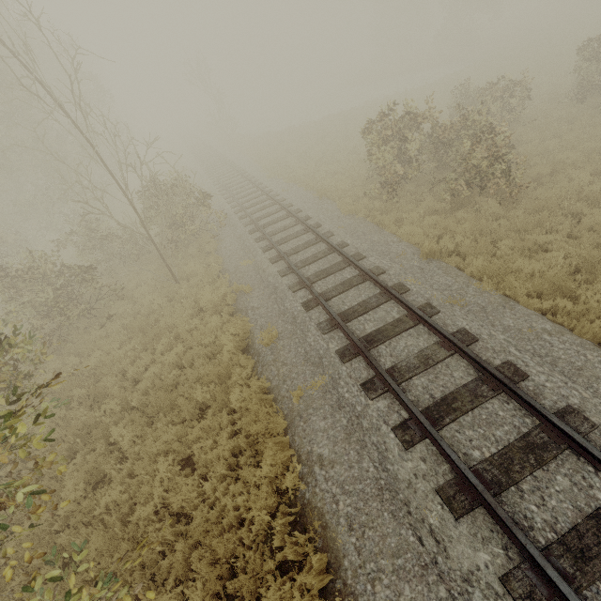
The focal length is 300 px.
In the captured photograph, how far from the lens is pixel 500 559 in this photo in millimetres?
3621

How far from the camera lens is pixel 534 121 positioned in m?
14.6

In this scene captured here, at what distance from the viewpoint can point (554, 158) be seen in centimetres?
1153

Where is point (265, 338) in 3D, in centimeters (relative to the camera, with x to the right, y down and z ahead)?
(-91, 98, 775)

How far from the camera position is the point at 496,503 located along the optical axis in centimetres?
384

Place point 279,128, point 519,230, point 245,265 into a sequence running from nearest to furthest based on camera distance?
point 519,230 → point 245,265 → point 279,128

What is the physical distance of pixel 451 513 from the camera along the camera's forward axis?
4.07 meters

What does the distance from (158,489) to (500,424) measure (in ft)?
20.3

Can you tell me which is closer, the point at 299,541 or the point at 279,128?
the point at 299,541

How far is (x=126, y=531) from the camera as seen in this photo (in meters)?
5.25

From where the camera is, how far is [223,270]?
38.8 ft

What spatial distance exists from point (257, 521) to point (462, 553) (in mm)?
3115

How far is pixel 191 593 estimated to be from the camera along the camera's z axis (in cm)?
435

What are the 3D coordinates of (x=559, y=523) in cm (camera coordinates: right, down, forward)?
(320, 276, 372)

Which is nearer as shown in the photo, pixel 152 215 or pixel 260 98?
pixel 152 215

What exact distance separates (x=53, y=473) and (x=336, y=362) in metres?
6.98

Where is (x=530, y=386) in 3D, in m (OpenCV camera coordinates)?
(3.85, 1.44, 5.04)

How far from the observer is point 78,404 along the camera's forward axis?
27.5 feet

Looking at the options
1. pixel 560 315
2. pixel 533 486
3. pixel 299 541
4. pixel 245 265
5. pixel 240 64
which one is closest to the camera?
pixel 533 486

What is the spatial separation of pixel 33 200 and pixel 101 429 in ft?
46.2

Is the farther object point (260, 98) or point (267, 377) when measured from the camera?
point (260, 98)
